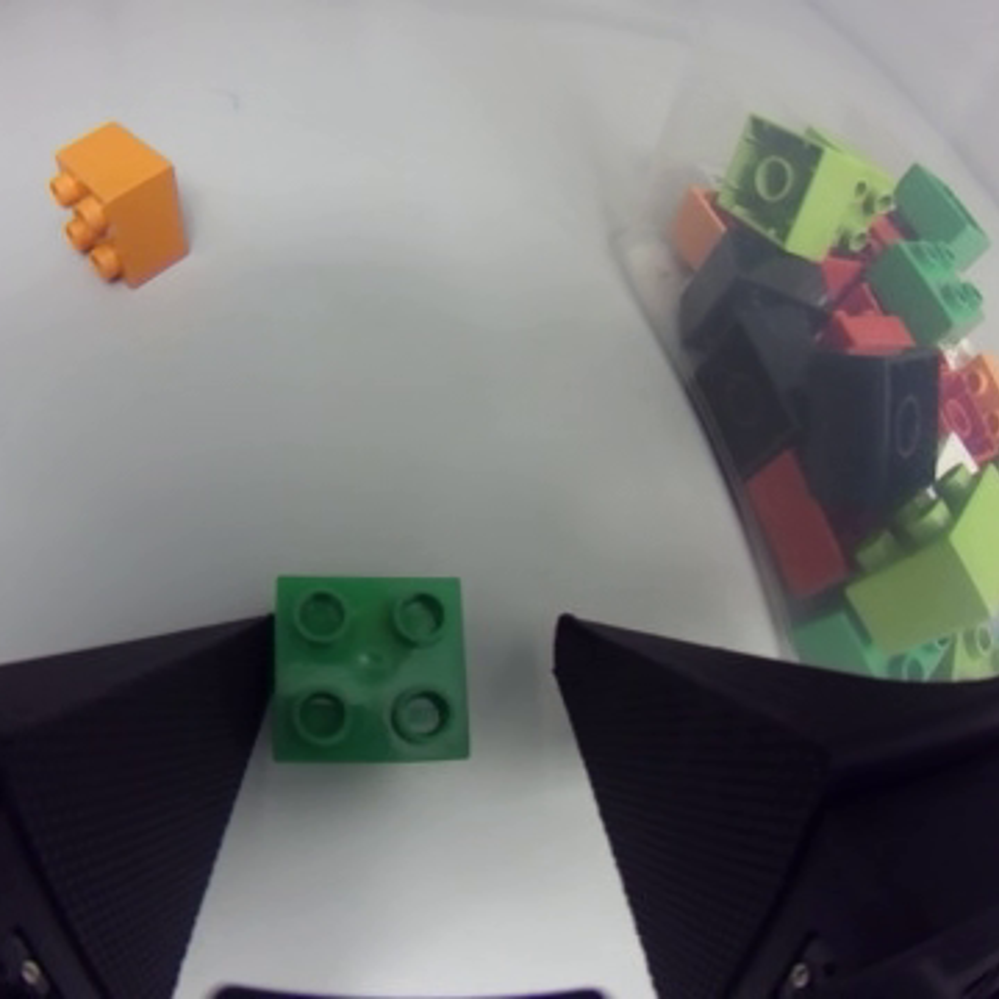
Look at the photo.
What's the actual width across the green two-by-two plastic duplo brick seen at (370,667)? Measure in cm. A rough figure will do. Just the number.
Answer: 3
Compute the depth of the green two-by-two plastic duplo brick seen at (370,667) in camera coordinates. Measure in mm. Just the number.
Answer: 99
